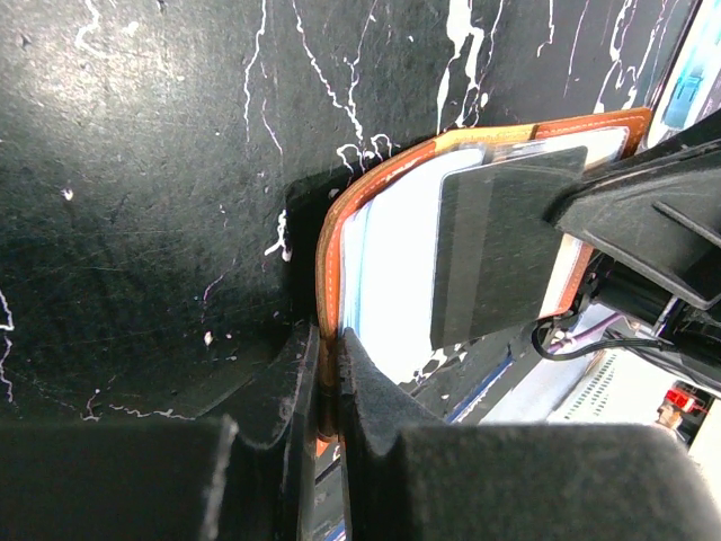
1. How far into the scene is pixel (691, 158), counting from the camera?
Approx. 178 mm.
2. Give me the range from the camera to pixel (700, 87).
Approx. 340 mm.
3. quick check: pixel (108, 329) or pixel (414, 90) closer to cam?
Pixel (108, 329).
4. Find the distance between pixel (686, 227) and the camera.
Approx. 191 mm.
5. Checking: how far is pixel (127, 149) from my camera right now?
Approx. 85 mm.
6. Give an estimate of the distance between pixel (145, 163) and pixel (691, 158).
Approx. 182 mm.
